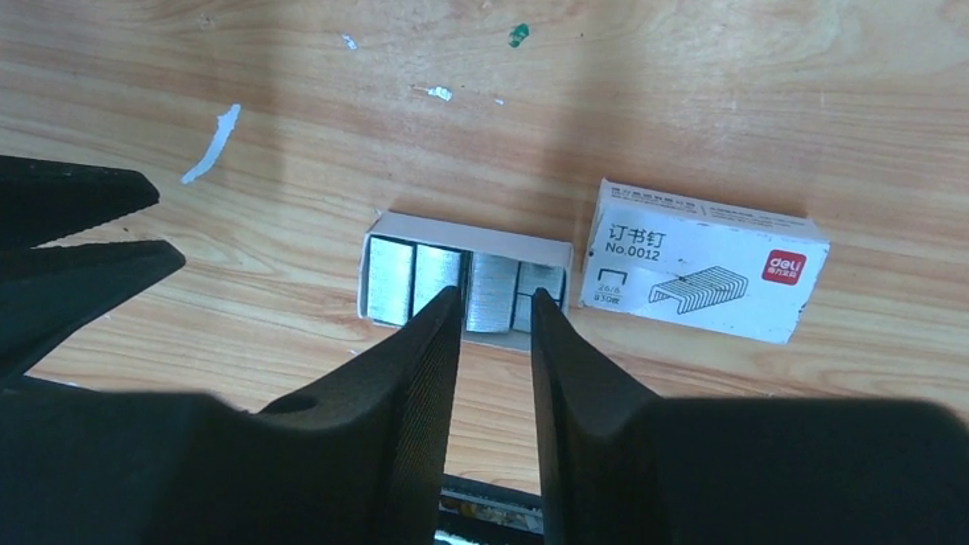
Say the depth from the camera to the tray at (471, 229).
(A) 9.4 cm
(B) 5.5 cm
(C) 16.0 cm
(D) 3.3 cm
C
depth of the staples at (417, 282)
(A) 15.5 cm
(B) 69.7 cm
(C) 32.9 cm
A
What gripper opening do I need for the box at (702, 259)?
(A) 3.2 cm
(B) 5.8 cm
A
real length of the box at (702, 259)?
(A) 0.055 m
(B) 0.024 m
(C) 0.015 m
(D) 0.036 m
A
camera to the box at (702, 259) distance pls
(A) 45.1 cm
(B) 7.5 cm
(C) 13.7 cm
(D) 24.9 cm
C
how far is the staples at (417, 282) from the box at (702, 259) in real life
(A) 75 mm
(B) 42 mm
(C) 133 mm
A
